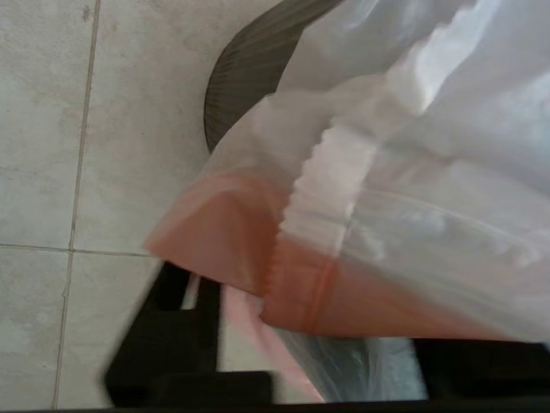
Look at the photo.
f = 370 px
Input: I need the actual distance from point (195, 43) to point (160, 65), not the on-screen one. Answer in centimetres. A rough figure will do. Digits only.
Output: 4
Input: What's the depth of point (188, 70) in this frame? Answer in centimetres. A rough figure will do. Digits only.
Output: 33
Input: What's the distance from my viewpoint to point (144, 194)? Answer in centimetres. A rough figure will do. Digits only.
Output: 35
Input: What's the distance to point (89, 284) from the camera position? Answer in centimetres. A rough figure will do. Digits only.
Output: 35
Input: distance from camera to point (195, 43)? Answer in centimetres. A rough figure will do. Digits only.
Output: 32
